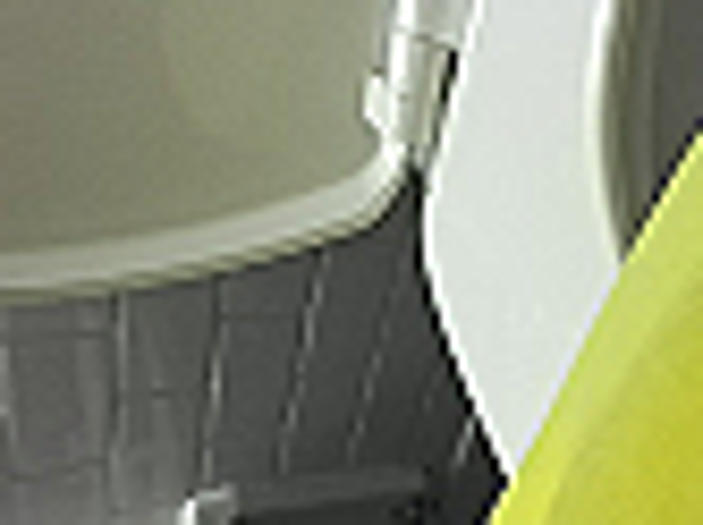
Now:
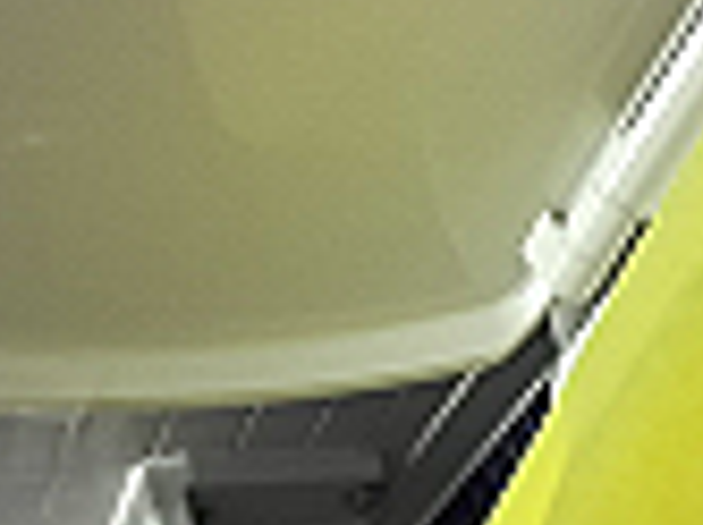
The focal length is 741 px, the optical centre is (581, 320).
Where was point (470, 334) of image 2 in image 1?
[336, 199]
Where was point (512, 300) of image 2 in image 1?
[370, 163]
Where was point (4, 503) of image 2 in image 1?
out of view
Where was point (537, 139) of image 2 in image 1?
out of view
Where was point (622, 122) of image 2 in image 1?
out of view
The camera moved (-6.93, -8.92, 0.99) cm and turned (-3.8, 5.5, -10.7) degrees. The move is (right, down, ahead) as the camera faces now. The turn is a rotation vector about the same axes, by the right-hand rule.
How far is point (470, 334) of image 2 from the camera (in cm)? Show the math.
Match in image 1: (336, 199)
Lens distortion: small
Corrected for the turn = (336, 199) rotated by (3.8, -5.5, 10.7) degrees = (283, 90)
Shift in y = 90 − 334 = -244 px
Pixels from centre = 90 − 320 = -230 px
Depth = (focal length × move down − pixels from centre × move ahead) / shift = (741 × (-8.92) − (-230) × 0.99) / (-244) = (-6609.72 − (-227.7)) / (-244) = -6382.02 / (-244) = 26.2 cm
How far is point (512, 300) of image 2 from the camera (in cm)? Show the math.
Match in image 1: (370, 163)
Lens distortion: small
Corrected for the turn = (370, 163) rotated by (3.8, -5.5, 10.7) degrees = (326, 60)
Shift in y = 60 − 300 = -240 px
Pixels from centre = 60 − 320 = -260 px
Depth = (focal length × move down − pixels from centre × move ahead) / shift = (741 × (-8.92) − (-260) × 0.99) / (-240) = (-6609.72 − (-257.4)) / (-240) = -6352.32 / (-240) = 26.5 cm
